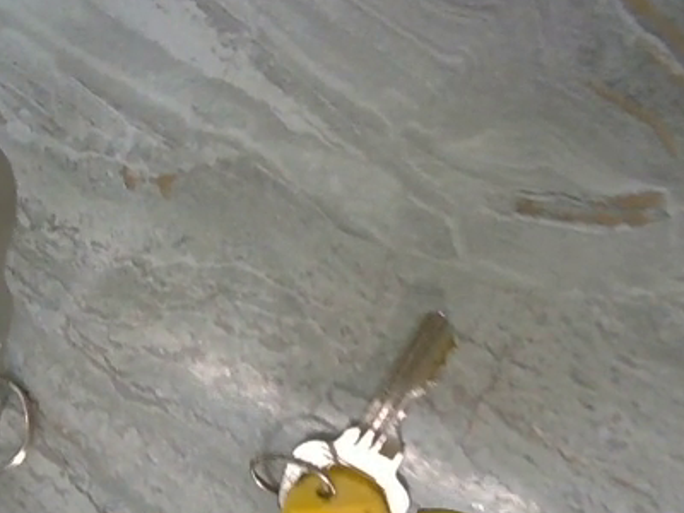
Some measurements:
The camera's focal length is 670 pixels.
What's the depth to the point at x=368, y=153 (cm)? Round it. Seen from the camera, the point at x=368, y=153 lies at a depth of 12 cm.
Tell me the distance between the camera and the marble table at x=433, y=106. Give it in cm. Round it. From the viewpoint of this photo, the marble table at x=433, y=106 is 12 cm away.
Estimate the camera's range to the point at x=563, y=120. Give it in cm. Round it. The distance between the camera and the point at x=563, y=120 comes out to 12 cm.
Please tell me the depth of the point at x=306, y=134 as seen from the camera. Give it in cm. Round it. The point at x=306, y=134 lies at roughly 12 cm from the camera.
